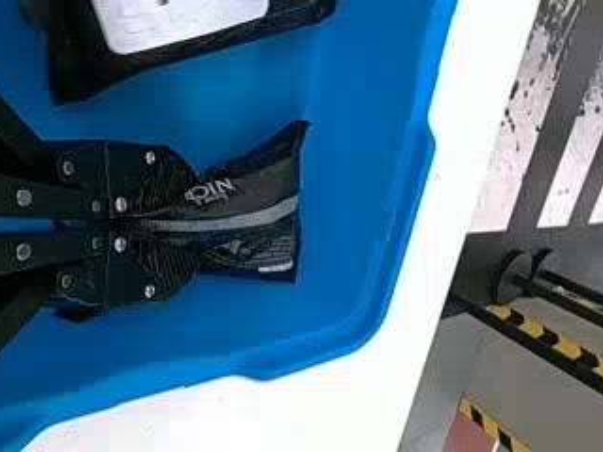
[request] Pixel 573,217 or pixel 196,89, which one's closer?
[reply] pixel 196,89
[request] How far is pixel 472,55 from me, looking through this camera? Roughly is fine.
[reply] approximately 29cm
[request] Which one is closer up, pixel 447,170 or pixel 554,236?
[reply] pixel 447,170
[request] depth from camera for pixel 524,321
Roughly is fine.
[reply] approximately 211cm
